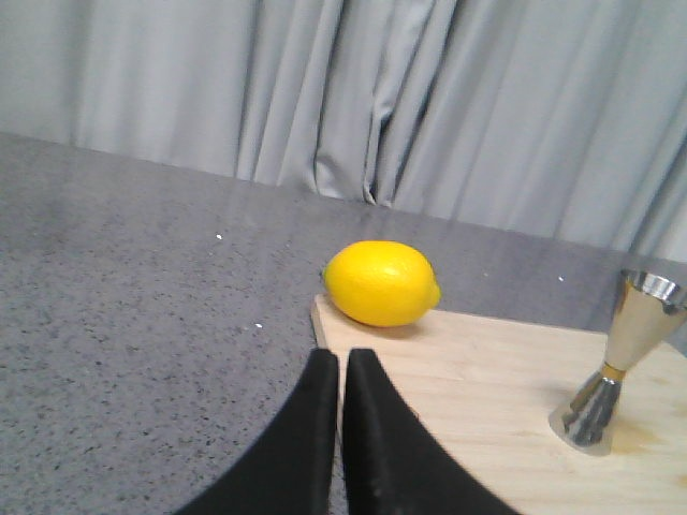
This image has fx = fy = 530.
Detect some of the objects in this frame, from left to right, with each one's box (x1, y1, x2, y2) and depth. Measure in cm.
- gray curtain: [0, 0, 687, 261]; 77.2 cm
- wooden cutting board: [311, 295, 687, 515]; 37.5 cm
- yellow lemon: [323, 240, 441, 326]; 37.7 cm
- metal jigger: [549, 270, 687, 456]; 30.2 cm

